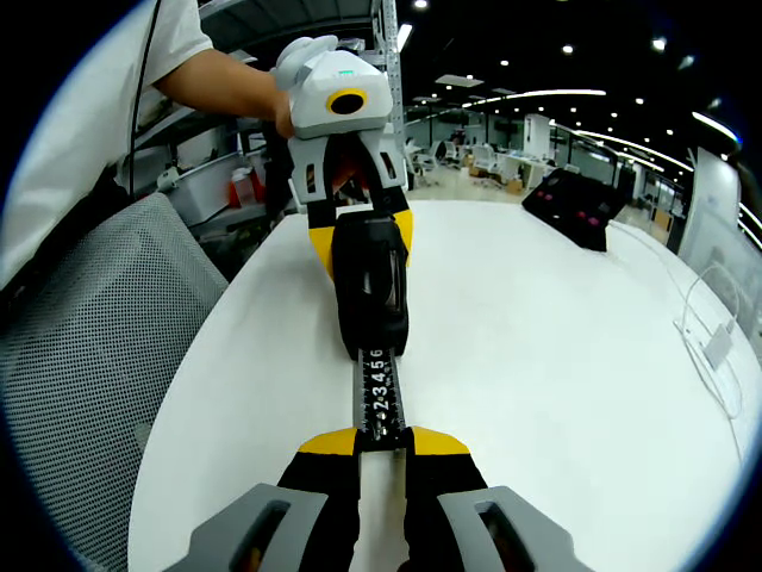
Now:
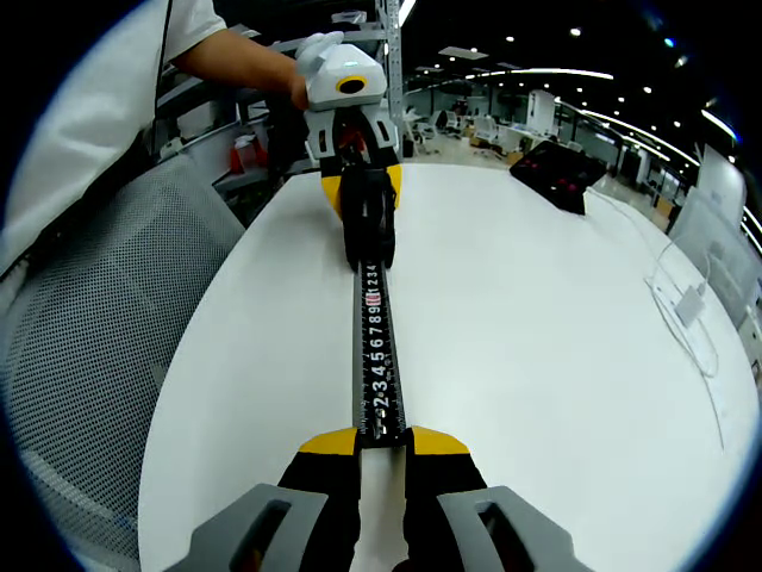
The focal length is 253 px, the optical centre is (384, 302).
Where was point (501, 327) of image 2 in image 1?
[540, 423]
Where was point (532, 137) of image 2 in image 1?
[530, 163]
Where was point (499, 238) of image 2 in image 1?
[527, 295]
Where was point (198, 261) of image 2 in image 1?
[176, 321]
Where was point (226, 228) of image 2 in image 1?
[207, 281]
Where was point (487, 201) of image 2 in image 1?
[506, 245]
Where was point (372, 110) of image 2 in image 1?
[373, 137]
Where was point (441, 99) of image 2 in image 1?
[439, 129]
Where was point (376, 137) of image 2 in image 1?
[380, 174]
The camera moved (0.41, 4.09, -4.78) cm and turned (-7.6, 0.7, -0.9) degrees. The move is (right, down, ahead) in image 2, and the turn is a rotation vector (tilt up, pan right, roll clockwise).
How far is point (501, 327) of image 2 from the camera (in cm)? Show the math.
Match in image 1: (540, 423)
Lens distortion: too large to triangulate
Depth ≈ 18.0 cm
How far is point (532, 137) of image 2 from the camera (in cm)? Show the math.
Match in image 1: (530, 163)
Lens distortion: too large to triangulate
Depth ≈ 251.3 cm
